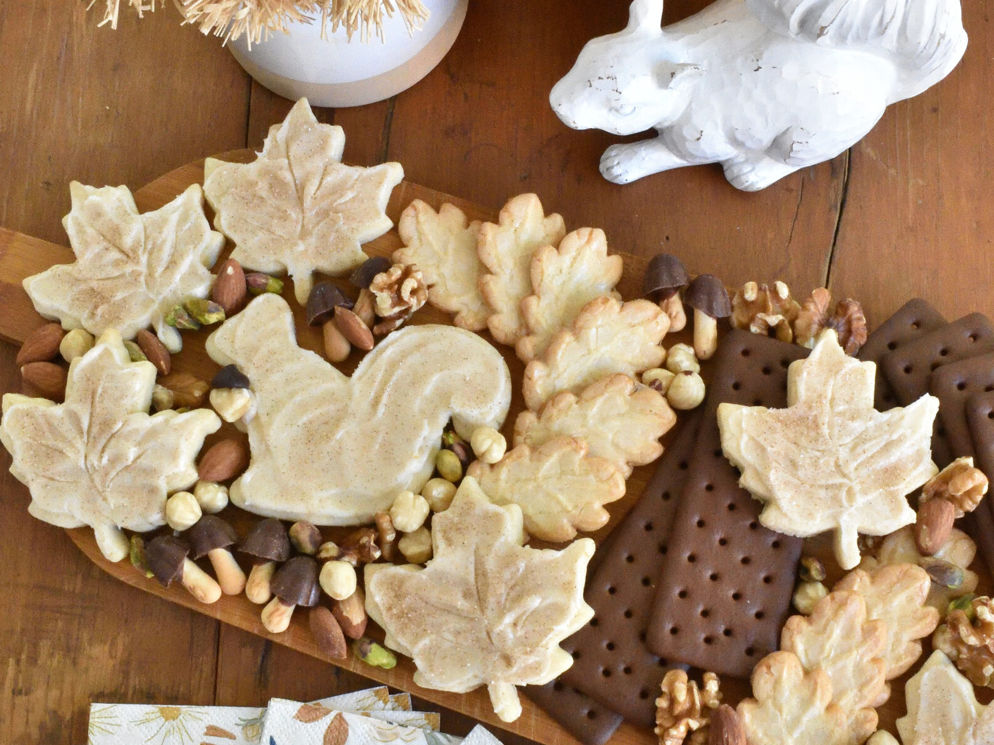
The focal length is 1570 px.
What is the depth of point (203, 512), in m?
0.588
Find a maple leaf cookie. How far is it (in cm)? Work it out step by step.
Location: (831, 452)
Edge pixels: (718, 408), (920, 485)
Apparent size = √((920 − 718)² + (485 − 408)²) = 216 px
Actual size ≈ 7.7 cm
Distance from the camera = focal length × actual size ÷ apparent size = 1570 × 7.7 ÷ 216 = 56.0 cm
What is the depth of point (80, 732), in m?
0.607
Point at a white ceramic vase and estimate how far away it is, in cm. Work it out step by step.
Location: (357, 54)
Edge pixels: (264, 85), (467, 5)
Apparent size = √((467 − 264)² + (85 − 5)²) = 218 px
Actual size ≈ 8.8 cm
Distance from the camera = focal length × actual size ÷ apparent size = 1570 × 8.8 ÷ 218 = 63.4 cm
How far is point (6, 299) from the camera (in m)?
0.628
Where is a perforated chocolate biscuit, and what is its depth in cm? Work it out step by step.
Location: (726, 533)
Edge pixels: (712, 670), (749, 332)
Apparent size = √((749 − 712)² + (670 − 332)²) = 340 px
Actual size ≈ 12.3 cm
Distance from the camera = focal length × actual size ÷ apparent size = 1570 × 12.3 ÷ 340 = 56.8 cm
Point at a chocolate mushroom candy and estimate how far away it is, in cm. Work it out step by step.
Location: (707, 312)
Edge pixels: (706, 357), (708, 275)
Apparent size = √((708 − 706)² + (357 − 275)²) = 82 px
Actual size ≈ 3.2 cm
Distance from the camera = focal length × actual size ÷ apparent size = 1570 × 3.2 ÷ 82 = 61.3 cm
